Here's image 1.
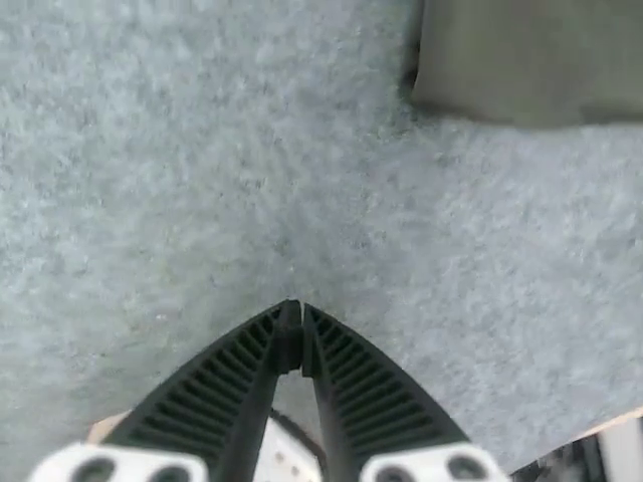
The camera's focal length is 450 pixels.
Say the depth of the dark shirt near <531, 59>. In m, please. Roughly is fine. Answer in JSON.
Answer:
{"answer_m": 0.22}
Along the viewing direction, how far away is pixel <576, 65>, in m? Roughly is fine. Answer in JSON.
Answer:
{"answer_m": 0.22}
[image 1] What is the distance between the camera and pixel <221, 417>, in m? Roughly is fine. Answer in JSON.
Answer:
{"answer_m": 0.09}
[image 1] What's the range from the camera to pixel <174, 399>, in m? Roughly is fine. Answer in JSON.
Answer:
{"answer_m": 0.09}
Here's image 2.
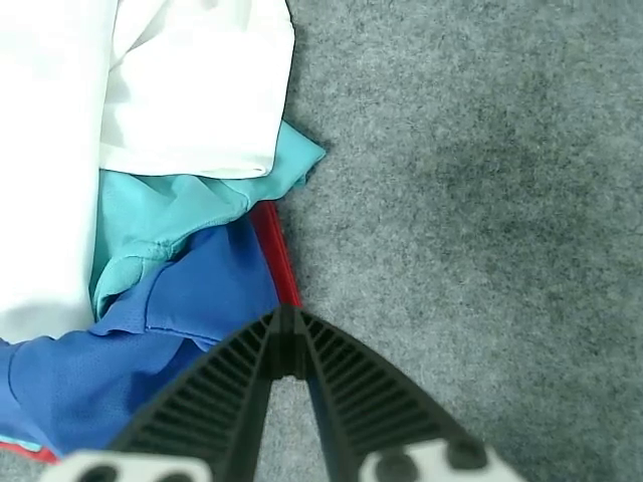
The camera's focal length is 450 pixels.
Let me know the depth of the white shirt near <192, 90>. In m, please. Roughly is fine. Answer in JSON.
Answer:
{"answer_m": 0.25}
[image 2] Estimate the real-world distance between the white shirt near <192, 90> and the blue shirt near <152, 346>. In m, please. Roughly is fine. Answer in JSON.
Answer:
{"answer_m": 0.14}
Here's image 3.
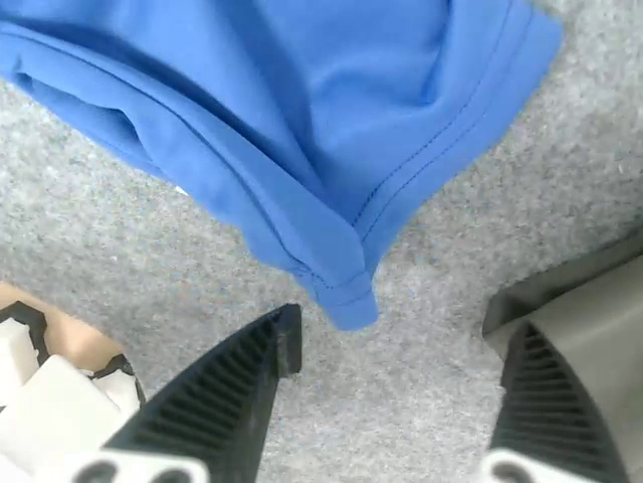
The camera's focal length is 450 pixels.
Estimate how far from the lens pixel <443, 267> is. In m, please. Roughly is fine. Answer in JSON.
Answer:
{"answer_m": 0.19}
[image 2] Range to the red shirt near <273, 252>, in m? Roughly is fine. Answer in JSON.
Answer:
{"answer_m": 0.26}
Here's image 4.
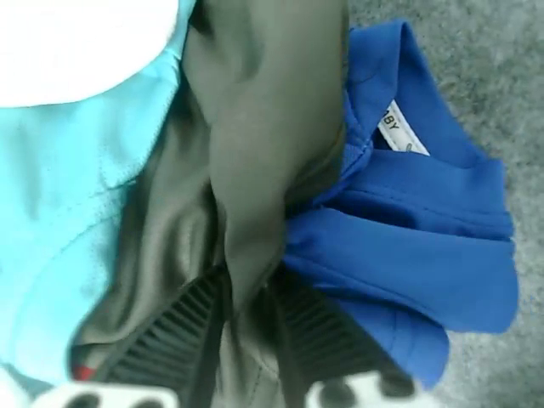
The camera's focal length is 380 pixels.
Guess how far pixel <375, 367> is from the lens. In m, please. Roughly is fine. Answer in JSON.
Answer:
{"answer_m": 0.08}
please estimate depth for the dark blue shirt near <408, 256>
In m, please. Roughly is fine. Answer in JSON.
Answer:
{"answer_m": 0.13}
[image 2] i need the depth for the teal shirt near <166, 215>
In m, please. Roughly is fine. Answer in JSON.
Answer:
{"answer_m": 0.22}
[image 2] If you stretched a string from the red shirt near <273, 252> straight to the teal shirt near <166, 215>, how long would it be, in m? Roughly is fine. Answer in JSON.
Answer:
{"answer_m": 0.07}
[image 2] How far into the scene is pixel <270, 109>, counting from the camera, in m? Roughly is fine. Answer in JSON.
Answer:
{"answer_m": 0.25}
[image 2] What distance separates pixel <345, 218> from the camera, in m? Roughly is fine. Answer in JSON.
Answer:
{"answer_m": 0.26}
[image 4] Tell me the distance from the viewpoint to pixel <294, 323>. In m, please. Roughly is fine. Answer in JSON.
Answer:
{"answer_m": 0.10}
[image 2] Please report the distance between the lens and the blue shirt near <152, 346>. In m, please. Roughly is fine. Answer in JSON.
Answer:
{"answer_m": 0.21}
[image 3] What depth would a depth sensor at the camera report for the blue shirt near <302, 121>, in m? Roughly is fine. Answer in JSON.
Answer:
{"answer_m": 0.17}
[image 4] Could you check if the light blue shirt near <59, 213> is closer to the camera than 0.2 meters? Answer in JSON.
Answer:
{"answer": true}
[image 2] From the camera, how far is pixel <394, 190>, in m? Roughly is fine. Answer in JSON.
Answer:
{"answer_m": 0.26}
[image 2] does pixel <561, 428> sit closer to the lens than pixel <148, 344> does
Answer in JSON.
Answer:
{"answer": false}
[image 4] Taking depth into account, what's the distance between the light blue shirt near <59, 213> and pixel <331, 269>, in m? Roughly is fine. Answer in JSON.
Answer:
{"answer_m": 0.09}
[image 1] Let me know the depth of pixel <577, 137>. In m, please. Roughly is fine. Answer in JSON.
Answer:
{"answer_m": 0.24}
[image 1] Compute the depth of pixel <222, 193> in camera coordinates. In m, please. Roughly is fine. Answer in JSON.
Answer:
{"answer_m": 0.23}
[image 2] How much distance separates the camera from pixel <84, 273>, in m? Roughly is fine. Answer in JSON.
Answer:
{"answer_m": 0.23}
